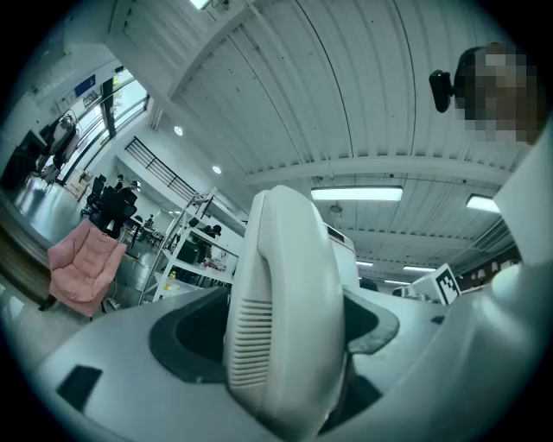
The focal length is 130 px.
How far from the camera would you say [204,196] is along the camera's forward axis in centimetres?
153.0

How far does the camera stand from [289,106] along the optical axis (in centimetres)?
117.8

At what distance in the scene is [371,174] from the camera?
1517mm

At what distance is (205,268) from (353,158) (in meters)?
2.53

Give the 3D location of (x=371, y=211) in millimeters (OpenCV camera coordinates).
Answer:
(1738, -185, 2098)

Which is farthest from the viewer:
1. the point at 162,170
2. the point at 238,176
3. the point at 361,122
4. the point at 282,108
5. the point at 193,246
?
the point at 162,170

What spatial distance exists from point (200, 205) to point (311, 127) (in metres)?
1.92

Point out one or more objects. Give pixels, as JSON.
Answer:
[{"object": "handset", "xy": [286, 319]}]

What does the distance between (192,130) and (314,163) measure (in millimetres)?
1900

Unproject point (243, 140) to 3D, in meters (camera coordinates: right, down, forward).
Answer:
(-0.537, -1.257, 1.796)

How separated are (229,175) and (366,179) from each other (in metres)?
2.29

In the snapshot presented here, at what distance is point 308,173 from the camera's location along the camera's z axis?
1765 mm

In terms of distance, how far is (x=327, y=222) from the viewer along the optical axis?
3002mm

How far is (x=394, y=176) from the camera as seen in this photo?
1360mm

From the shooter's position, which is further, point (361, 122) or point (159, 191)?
point (159, 191)

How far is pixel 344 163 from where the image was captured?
1456 millimetres

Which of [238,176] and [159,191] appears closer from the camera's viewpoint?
[238,176]

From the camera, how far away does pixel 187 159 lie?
18.982 feet
